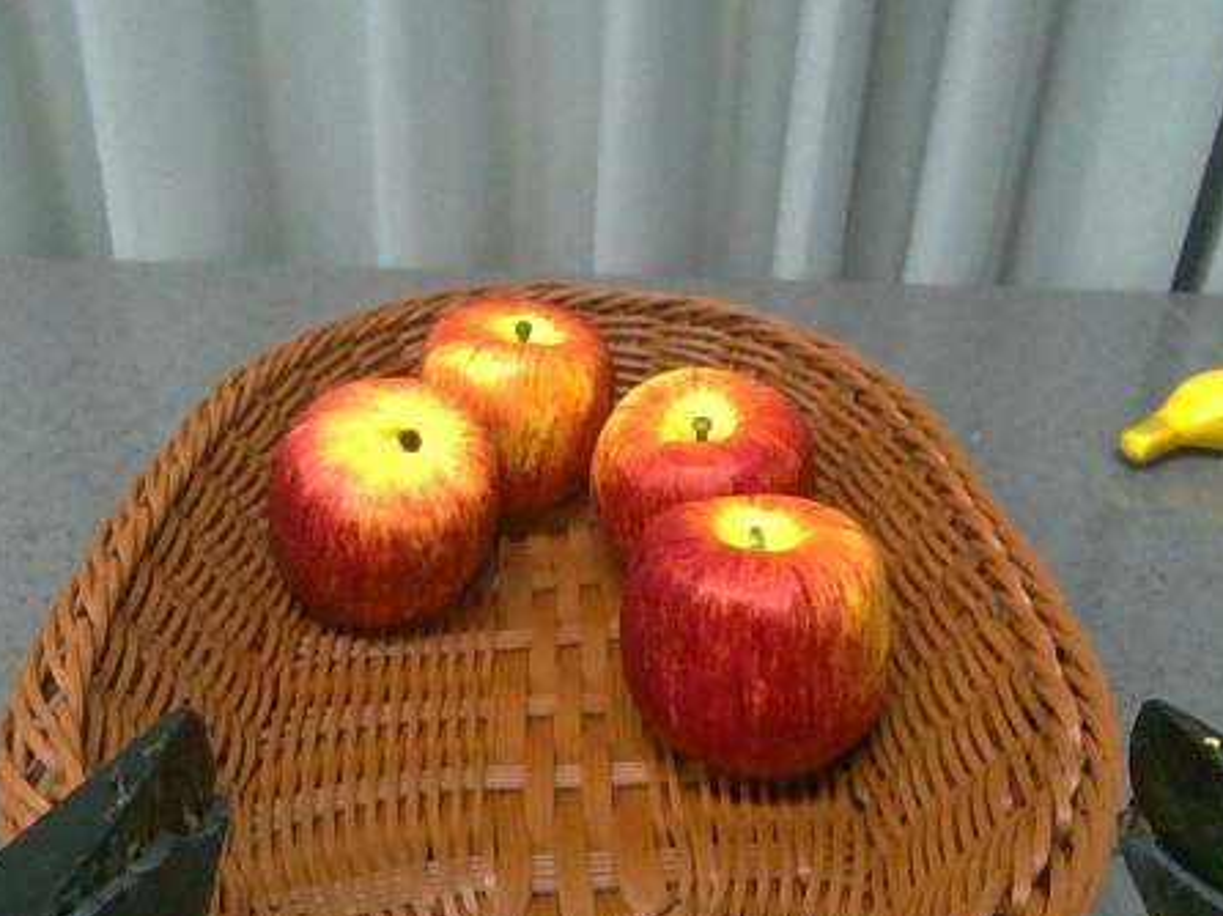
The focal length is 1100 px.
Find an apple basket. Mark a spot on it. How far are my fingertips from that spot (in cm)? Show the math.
Where the fingertips would meet: at (648, 720), depth: about 10.2 cm
Apple basket: at (494, 914), depth: about 24.6 cm
Ahead = object depth - fingertip depth = 24.6 - 10.2 = 14.4 cm
Right of the fingertips: about -2.2 cm
Down from the fingertips: about 7.4 cm
Straight-line distance = sqrt(ahead^2 + right^2 + down^2) = sqrt(14.4^2 + (-2.2)^2 + 7.4^2) = 16.3 cm
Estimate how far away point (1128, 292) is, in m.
0.65
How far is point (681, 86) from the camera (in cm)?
63.0
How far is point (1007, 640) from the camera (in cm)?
25.6
